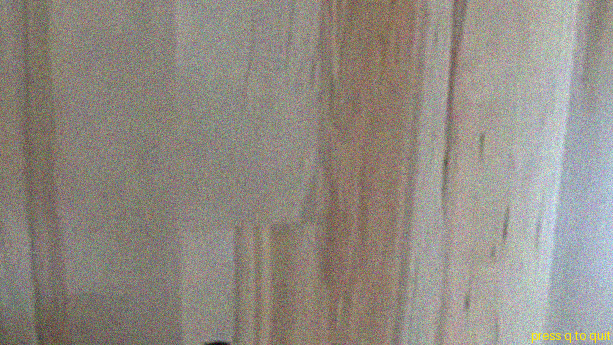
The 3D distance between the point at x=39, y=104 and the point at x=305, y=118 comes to 0.078 m.
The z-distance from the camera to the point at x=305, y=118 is 0.227 m.
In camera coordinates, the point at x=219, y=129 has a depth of 0.218 m.
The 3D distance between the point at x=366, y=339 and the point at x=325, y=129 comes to 0.073 m.
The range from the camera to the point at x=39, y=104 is 0.198 m.
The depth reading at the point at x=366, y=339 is 0.247 m.
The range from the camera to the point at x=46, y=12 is 0.195 m.
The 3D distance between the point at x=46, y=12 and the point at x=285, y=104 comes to 0.073 m.
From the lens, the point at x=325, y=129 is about 0.230 m away.
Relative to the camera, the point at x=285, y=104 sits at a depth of 0.224 m.
